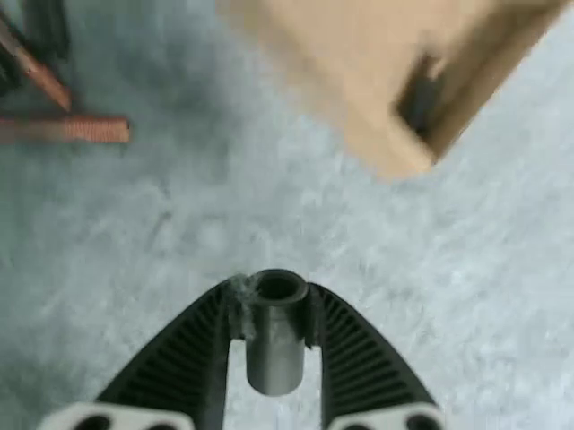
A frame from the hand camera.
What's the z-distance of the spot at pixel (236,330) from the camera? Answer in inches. 4.6
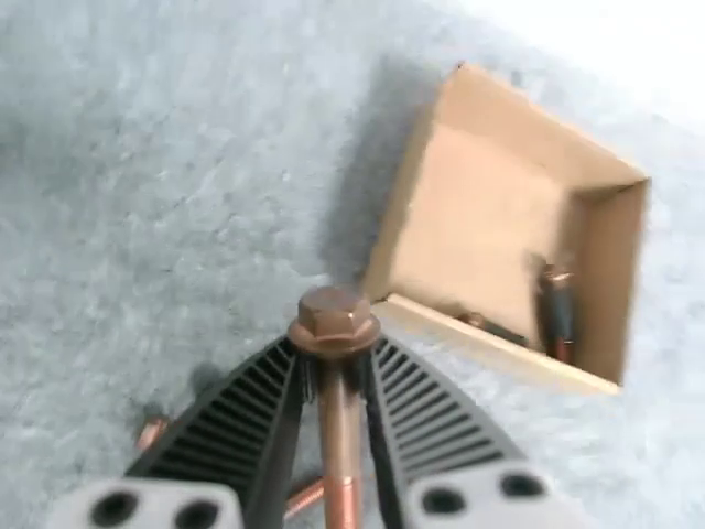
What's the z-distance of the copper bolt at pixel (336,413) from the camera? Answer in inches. 4.7
